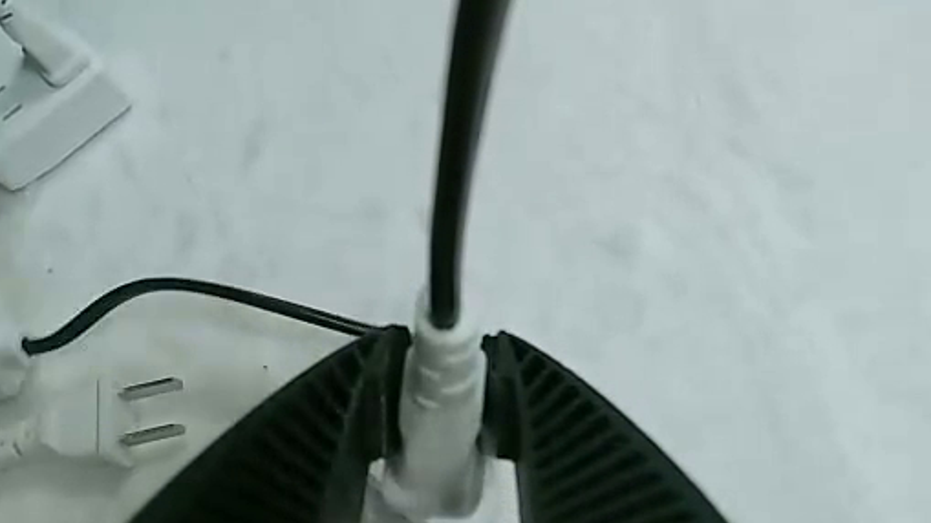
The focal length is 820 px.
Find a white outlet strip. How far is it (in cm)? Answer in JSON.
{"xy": [39, 117], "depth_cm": 24.9}
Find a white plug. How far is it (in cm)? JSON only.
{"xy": [436, 416], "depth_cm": 12.7}
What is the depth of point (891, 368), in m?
0.190
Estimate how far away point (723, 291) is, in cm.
20.5
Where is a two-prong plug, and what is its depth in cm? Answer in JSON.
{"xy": [105, 423], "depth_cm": 21.6}
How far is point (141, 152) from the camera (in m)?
0.260
